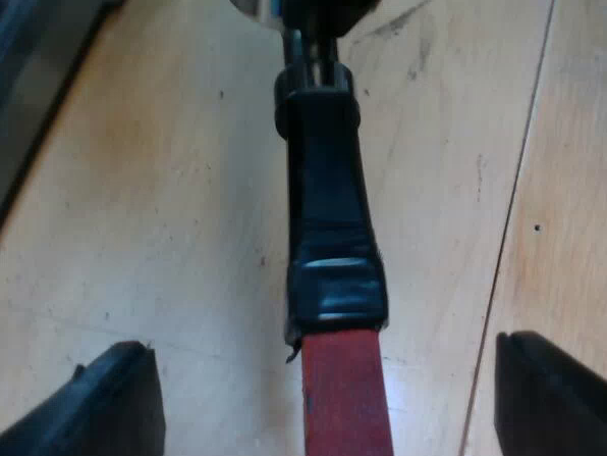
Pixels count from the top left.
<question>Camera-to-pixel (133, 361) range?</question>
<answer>10.7 cm</answer>
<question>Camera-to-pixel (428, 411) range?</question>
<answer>29.5 cm</answer>
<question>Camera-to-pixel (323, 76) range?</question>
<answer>18.4 cm</answer>
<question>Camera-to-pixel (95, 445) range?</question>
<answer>9.1 cm</answer>
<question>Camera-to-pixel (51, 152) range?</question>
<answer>33.8 cm</answer>
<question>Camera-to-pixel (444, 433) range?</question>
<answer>29.2 cm</answer>
